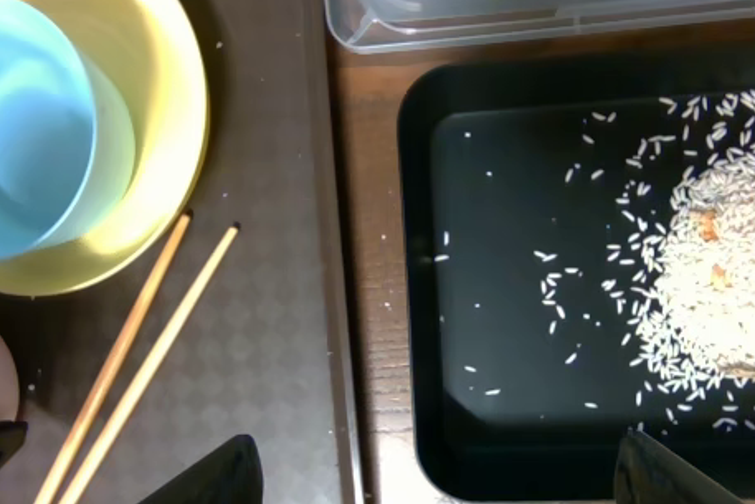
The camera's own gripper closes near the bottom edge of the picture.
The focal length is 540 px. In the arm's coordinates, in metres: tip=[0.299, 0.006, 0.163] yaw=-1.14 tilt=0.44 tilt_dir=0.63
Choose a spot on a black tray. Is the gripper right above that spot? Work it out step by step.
Black tray: at (516, 445)
Going straight down, the gripper lands at: (462, 356)
Offset right in the image ~ 0.027 m
Offset up in the image ~ -0.044 m
Image right, in the arm's axes = (cos(yaw), sin(yaw)) = (cos(-1.14), sin(-1.14)) = (0.418, -0.909)
Image up, in the arm's axes = (-sin(yaw), cos(yaw)) = (0.909, 0.418)
Move = offset right * image right + offset up * image up = 0.027 * (0.418, -0.909) + (-0.044) * (0.909, 0.418) = (-0.029, -0.043) m
Target = tip + move = (0.299, 0.006) + (-0.029, -0.043) = (0.270, -0.037) m
Distance to move = sqrt((-0.029)**2 + (-0.043)**2) = 0.052 m
Lined up (within 0.02 m)? 0.052 >= 0.02, so no
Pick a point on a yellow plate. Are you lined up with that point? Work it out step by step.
Yellow plate: at (126, 23)
Going straight down, the gripper lands at: (462, 356)
Offset right in the image ~ -0.171 m
Offset up in the image ~ 0.169 m
Image right, in the arm's axes = (cos(yaw), sin(yaw)) = (cos(-1.14), sin(-1.14)) = (0.418, -0.909)
Image up, in the arm's axes = (-sin(yaw), cos(yaw)) = (0.909, 0.418)
Move = offset right * image right + offset up * image up = -0.171 * (0.418, -0.909) + 0.169 * (0.909, 0.418) = (0.082, 0.226) m
Target = tip + move = (0.299, 0.006) + (0.082, 0.226) = (0.381, 0.232) m
Distance to move = sqrt(0.082**2 + 0.226**2) = 0.240 m
Lined up (within 0.02 m)? 0.240 >= 0.02, so no
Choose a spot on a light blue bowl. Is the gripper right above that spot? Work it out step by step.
Light blue bowl: at (15, 180)
Going straight down, the gripper lands at: (462, 356)
Offset right in the image ~ -0.240 m
Offset up in the image ~ 0.091 m
Image right, in the arm's axes = (cos(yaw), sin(yaw)) = (cos(-1.14), sin(-1.14)) = (0.418, -0.909)
Image up, in the arm's axes = (-sin(yaw), cos(yaw)) = (0.909, 0.418)
Move = offset right * image right + offset up * image up = -0.240 * (0.418, -0.909) + 0.091 * (0.909, 0.418) = (-0.018, 0.256) m
Target = tip + move = (0.299, 0.006) + (-0.018, 0.256) = (0.281, 0.262) m
Distance to move = sqrt((-0.018)**2 + 0.256**2) = 0.257 m
Lined up (within 0.02 m)? 0.257 >= 0.02, so no
